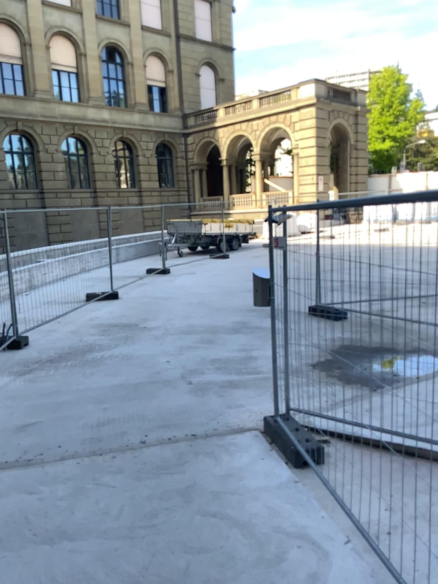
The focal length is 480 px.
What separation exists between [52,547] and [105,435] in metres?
1.62

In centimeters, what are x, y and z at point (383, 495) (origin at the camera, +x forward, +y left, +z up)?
(324, -112, -141)

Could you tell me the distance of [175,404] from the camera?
5.00 meters

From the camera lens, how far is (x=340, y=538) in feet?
8.34

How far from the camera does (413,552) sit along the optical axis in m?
2.67

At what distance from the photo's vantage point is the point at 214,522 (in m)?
2.78

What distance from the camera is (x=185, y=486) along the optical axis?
325 centimetres

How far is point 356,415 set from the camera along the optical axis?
4.39 meters

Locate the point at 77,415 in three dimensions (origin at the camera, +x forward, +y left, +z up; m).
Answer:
(4.77, 1.40, -1.29)

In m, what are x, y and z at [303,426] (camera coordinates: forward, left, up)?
(4.28, -0.76, -1.26)

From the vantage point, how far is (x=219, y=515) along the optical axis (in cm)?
285

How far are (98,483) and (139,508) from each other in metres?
0.50

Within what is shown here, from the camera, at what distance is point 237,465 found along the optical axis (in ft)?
11.6

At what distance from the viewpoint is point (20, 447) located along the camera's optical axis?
406 centimetres
